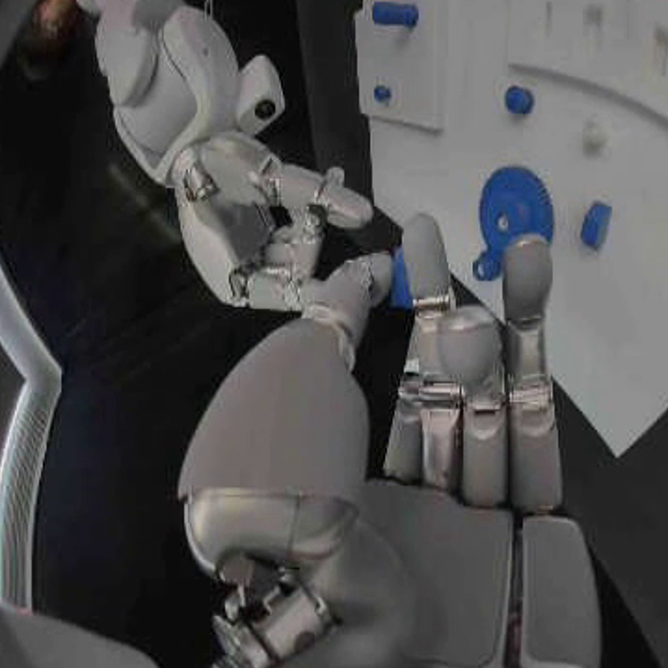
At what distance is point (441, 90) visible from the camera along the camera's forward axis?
15.8 centimetres

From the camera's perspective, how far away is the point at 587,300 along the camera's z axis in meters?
0.105

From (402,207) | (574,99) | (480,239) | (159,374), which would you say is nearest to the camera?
(574,99)

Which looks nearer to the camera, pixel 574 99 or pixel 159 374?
pixel 574 99

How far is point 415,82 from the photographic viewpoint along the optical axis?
0.174 meters

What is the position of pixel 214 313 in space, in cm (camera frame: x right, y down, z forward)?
(-56.8, -7.7, 115.2)

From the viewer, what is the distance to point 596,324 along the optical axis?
0.101 meters

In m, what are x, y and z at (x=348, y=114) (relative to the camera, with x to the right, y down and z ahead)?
(0.014, -0.276, 0.344)

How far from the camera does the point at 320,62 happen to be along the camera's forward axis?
368 millimetres

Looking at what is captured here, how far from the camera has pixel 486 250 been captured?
0.166m

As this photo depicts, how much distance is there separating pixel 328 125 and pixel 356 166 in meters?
0.133

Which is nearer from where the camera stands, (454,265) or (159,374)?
(454,265)

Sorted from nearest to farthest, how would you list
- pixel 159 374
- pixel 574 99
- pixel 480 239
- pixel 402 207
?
pixel 574 99
pixel 480 239
pixel 402 207
pixel 159 374

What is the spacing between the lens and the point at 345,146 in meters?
0.396

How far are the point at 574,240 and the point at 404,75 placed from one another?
0.185m

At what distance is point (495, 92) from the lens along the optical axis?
0.386 feet

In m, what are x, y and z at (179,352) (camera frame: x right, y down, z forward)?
(-0.699, 0.064, 1.046)

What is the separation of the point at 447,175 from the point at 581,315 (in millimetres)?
148

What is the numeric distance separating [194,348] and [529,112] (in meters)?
1.200

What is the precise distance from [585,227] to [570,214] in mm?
31

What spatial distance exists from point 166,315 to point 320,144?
117.8 centimetres

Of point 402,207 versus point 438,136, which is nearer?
point 438,136

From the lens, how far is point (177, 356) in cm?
103.1
